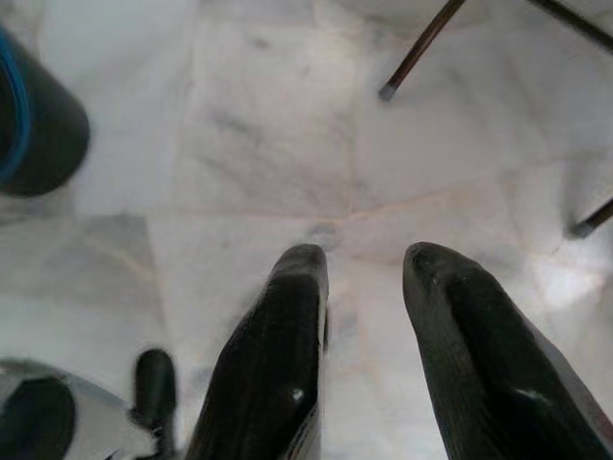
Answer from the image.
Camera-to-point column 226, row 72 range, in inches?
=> 28.2
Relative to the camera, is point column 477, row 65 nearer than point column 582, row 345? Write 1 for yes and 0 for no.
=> 0
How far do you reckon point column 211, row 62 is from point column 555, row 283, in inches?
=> 28.2
